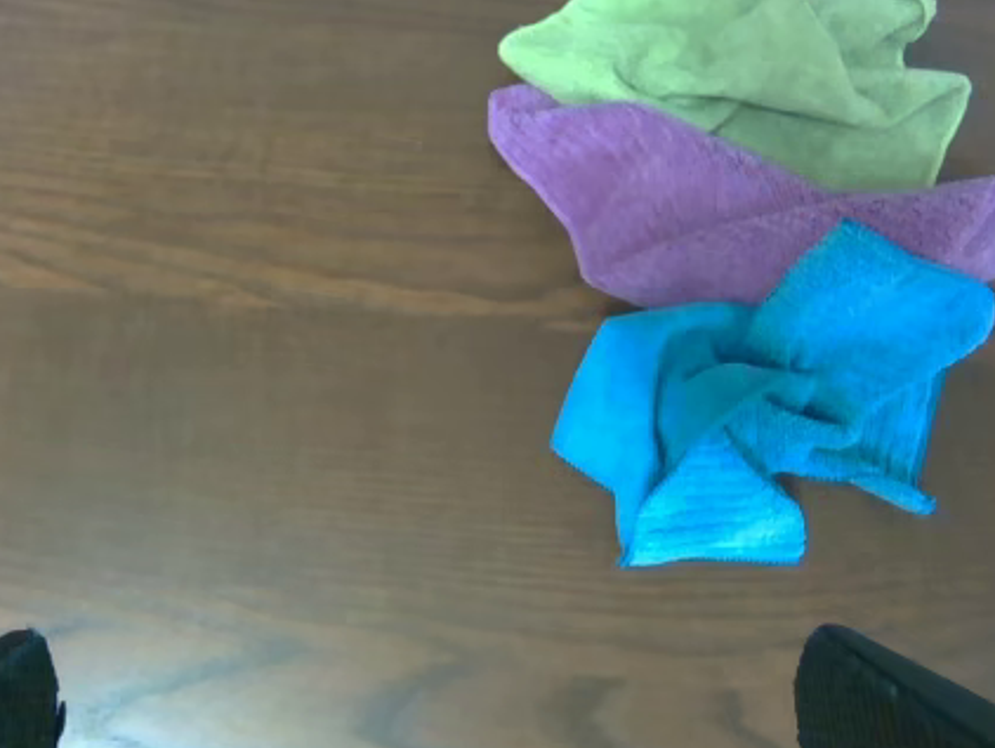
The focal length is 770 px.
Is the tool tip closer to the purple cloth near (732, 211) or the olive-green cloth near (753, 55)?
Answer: The purple cloth.
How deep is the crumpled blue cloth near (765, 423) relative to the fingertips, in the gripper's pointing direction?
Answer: 24.3 centimetres.
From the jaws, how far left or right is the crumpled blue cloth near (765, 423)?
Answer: Right 15.8 centimetres.
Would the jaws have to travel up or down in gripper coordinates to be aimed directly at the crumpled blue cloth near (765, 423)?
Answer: Down.
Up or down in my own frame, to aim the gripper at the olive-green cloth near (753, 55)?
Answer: Up.
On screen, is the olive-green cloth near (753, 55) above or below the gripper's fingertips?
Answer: Above.
